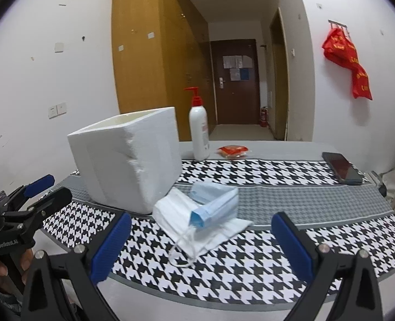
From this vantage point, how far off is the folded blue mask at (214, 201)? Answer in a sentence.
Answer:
The camera's distance to the folded blue mask at (214, 201) comes out to 8.7 inches.
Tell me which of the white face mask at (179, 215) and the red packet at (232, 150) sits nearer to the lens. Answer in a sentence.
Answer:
Comparing how far the white face mask at (179, 215) and the red packet at (232, 150) are from the camera, the nearer is the white face mask.
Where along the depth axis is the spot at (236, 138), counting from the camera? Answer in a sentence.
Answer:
The camera is separated from the spot at (236, 138) by 116.5 inches.
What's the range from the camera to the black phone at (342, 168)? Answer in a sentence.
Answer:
The distance between the lens and the black phone at (342, 168) is 12.2 inches.
